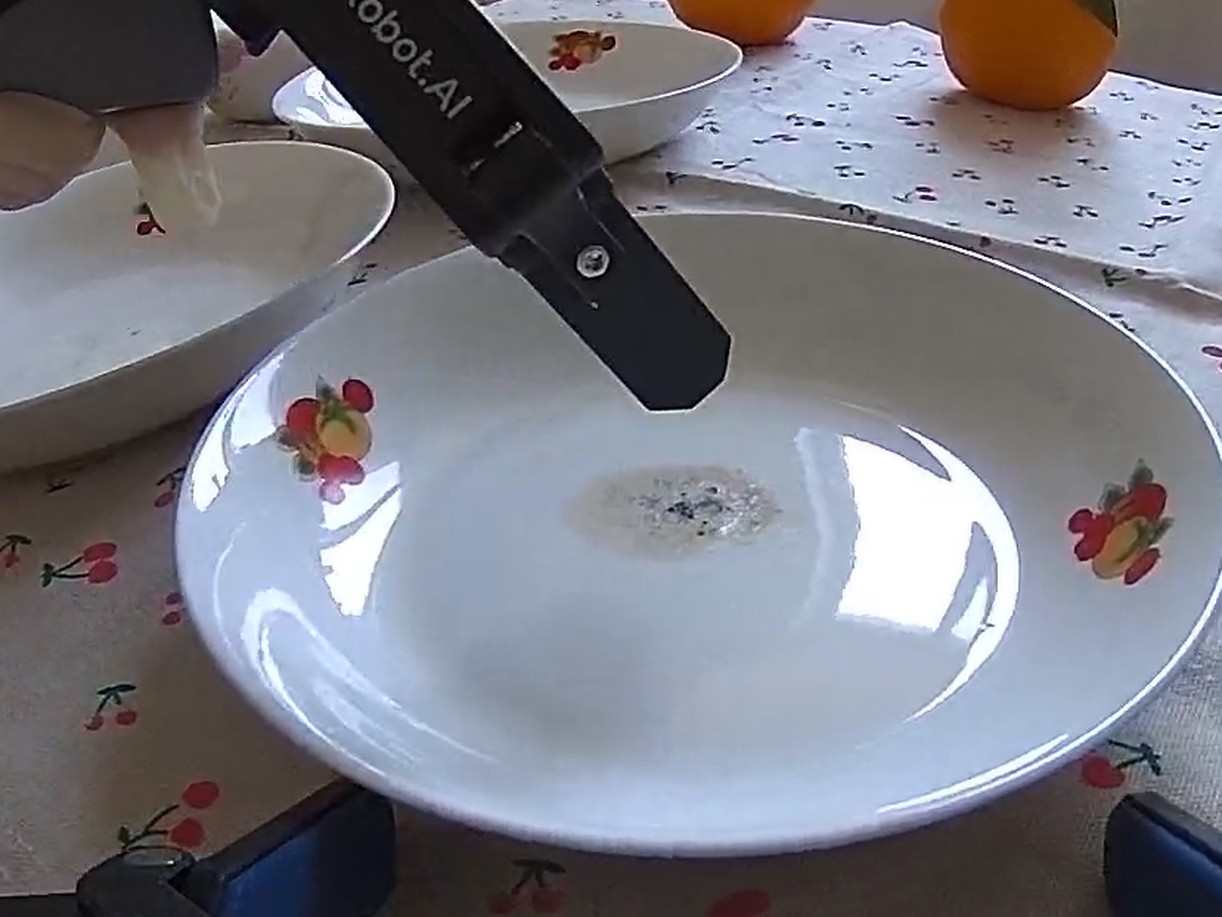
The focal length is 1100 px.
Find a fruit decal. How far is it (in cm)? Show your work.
Position in the image: (1123, 532)
Edges: (1086, 563), (1168, 497)
Span in the image = sqrt((1168 - 1086)**2 + (563 - 497)**2) = 105 px
Actual span ~ 1.9 cm
Depth = focal length * actual span / span in the image = 1100 * 1.9 / 105 = 19.9 cm
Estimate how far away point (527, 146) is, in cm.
13.3
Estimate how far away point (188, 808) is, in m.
0.156
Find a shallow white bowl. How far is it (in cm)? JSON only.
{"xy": [803, 612], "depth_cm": 18.9}
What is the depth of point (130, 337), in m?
0.276
